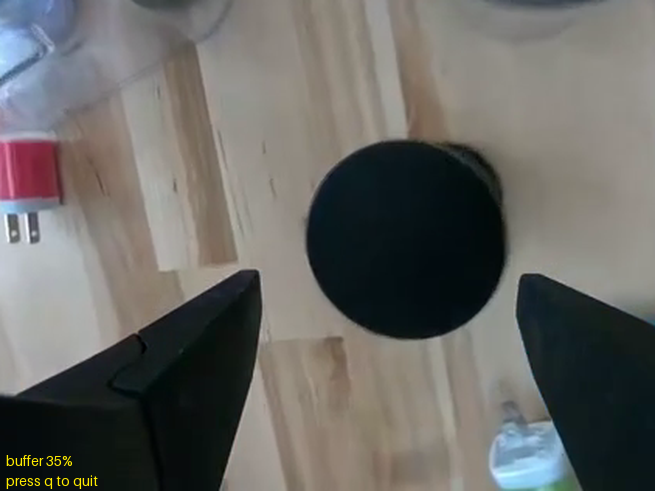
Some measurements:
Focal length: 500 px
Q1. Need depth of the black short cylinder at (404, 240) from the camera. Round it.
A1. about 11cm

